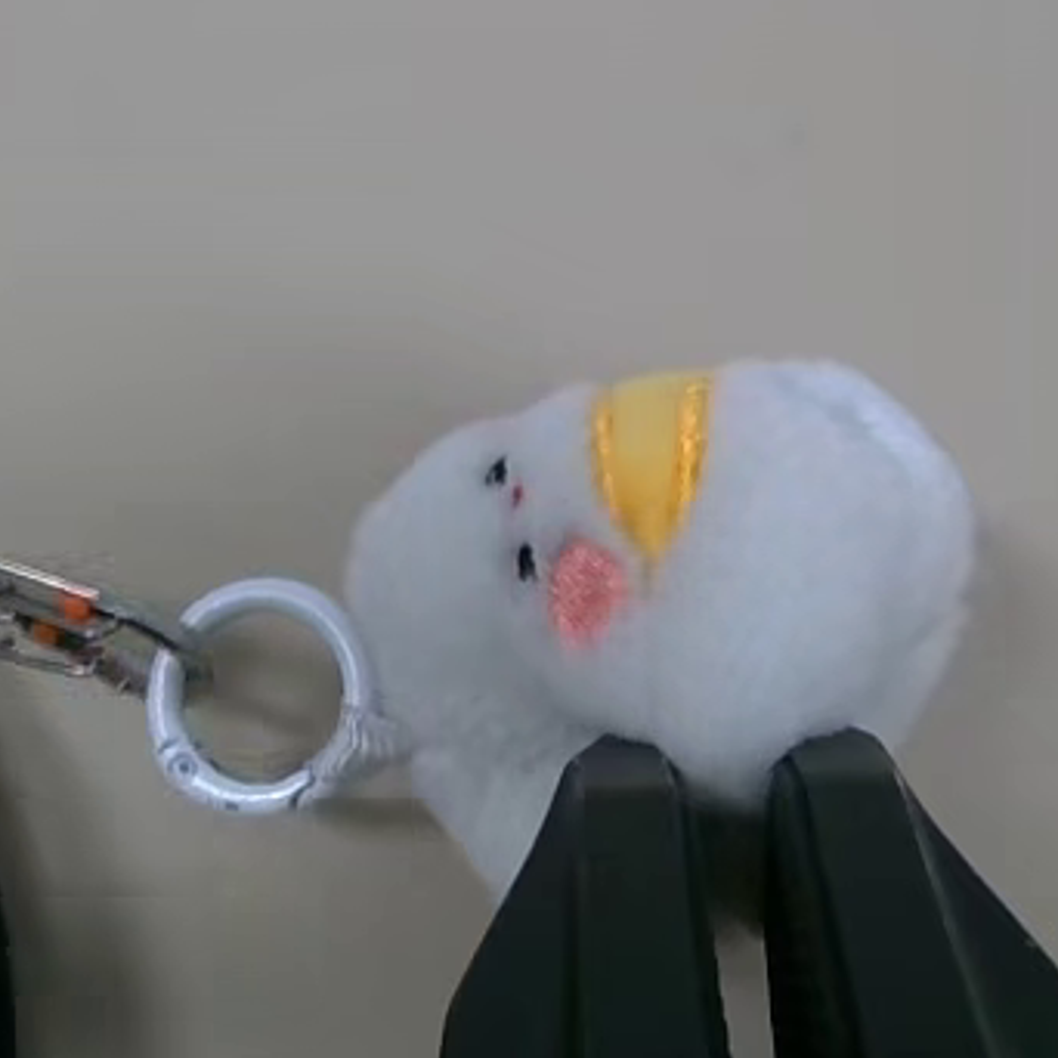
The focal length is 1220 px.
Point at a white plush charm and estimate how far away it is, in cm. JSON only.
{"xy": [694, 564], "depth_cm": 8.9}
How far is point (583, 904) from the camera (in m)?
0.070
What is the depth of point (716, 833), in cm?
9.0
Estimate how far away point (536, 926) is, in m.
0.071
